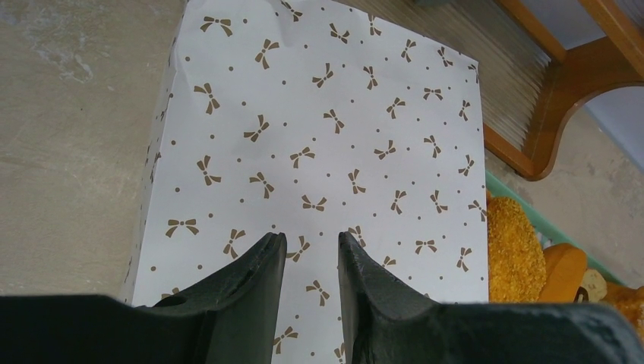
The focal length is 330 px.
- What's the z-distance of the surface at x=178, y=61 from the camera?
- 7.3 in, roughly.
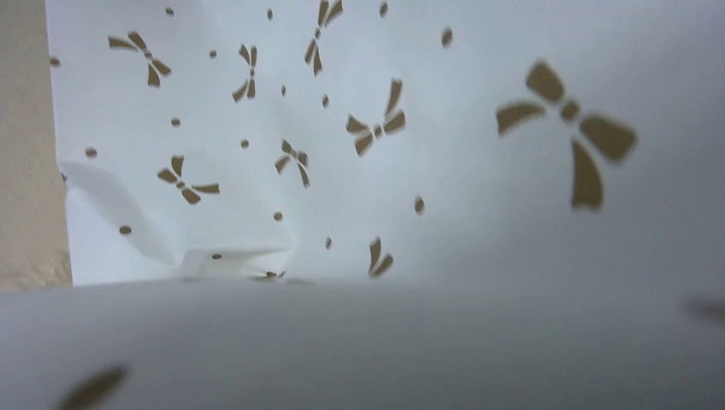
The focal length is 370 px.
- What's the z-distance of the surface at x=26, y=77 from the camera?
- 8.1 in, roughly.
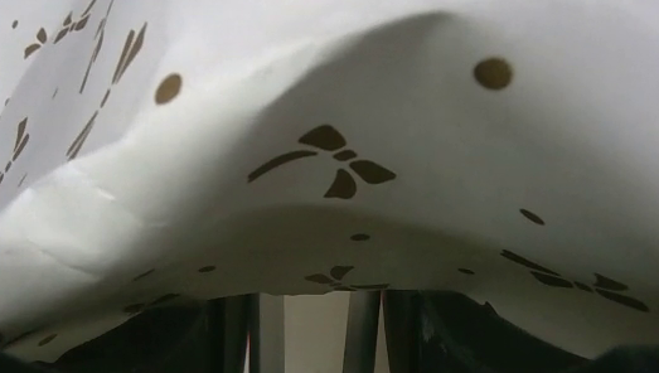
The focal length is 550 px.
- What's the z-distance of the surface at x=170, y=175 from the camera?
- 2.6 in, roughly.
